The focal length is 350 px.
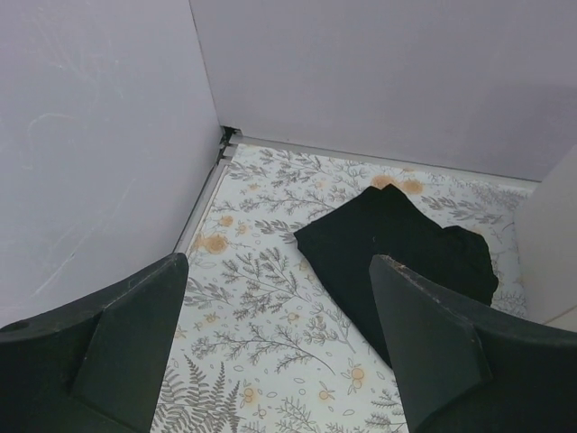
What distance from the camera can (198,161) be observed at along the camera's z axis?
1.801 ft

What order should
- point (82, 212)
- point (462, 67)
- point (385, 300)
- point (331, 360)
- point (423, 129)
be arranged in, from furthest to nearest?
point (423, 129) > point (462, 67) > point (331, 360) > point (82, 212) > point (385, 300)

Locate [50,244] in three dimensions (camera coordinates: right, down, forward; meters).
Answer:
(-0.193, 0.021, 0.294)

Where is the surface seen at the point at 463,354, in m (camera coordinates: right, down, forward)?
(0.039, 0.029, 0.076)

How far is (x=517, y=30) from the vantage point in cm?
38.4

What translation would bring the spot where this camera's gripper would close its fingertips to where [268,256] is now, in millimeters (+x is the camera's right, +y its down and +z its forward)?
(-16, 30, 310)

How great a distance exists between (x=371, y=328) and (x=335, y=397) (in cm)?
8.1

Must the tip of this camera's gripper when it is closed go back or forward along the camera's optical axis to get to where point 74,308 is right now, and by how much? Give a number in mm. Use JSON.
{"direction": "back", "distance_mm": 62}

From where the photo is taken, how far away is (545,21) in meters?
0.37

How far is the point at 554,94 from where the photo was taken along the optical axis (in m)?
0.43

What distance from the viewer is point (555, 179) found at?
1.313ft

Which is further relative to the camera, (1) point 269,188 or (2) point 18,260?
(1) point 269,188

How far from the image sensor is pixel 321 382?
37.2 cm

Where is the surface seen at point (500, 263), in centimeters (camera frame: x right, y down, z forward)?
(27.6, 5.5, 44.1)

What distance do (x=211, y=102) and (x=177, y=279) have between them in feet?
1.56

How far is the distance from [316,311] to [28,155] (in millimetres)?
318

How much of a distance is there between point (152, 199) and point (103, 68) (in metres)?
0.17

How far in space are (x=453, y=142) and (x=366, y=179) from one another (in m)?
0.14

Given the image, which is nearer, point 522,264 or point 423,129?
point 522,264

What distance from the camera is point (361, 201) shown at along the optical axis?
1.600 ft

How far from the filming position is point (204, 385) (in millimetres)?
375

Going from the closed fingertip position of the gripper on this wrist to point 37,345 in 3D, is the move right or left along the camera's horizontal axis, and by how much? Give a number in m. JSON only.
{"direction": "left", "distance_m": 0.040}

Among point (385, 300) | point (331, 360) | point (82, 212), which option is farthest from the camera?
point (331, 360)

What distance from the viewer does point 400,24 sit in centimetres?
40.7

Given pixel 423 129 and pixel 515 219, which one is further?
pixel 423 129

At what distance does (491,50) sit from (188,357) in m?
0.49

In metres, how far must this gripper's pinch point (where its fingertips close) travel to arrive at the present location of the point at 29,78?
0.23
